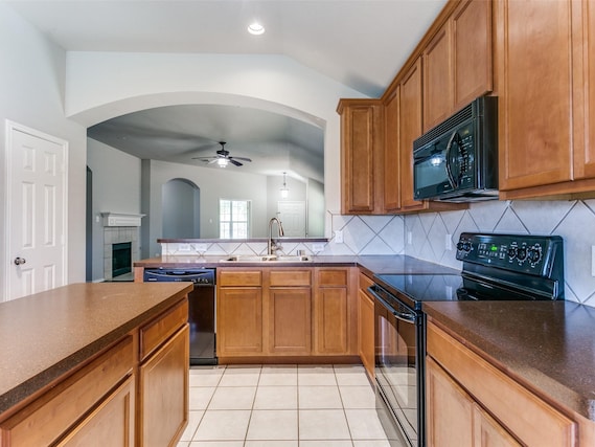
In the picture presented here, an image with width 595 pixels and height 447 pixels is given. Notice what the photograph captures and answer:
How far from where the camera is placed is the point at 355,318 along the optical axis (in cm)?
268

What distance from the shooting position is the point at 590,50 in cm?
88

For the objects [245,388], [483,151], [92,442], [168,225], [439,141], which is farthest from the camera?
[168,225]

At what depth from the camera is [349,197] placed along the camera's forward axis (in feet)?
9.38

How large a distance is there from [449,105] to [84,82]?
3346 millimetres

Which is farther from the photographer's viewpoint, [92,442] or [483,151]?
[483,151]

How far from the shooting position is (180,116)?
4.71m

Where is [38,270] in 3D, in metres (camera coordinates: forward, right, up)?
(2.91, -2.33, -0.42)

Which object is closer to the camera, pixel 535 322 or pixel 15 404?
pixel 15 404

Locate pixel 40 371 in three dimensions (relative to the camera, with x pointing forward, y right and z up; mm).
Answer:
(712, -565, -324)

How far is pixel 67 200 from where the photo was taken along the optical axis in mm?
3256

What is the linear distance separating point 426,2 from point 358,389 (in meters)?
2.54

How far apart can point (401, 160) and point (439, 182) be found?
75cm

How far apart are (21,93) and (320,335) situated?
10.6ft

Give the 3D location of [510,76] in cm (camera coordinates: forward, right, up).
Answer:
(121, 81, 55)

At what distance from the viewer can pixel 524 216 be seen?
5.05 feet

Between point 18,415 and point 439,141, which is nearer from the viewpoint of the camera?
point 18,415

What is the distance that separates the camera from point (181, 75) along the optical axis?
3.16m

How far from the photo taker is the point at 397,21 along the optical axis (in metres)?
2.08

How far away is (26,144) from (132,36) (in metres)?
1.30

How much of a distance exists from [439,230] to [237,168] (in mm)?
7276

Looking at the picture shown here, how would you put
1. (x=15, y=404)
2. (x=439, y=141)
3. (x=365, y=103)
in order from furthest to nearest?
(x=365, y=103) > (x=439, y=141) > (x=15, y=404)

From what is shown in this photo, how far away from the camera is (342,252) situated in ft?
10.4
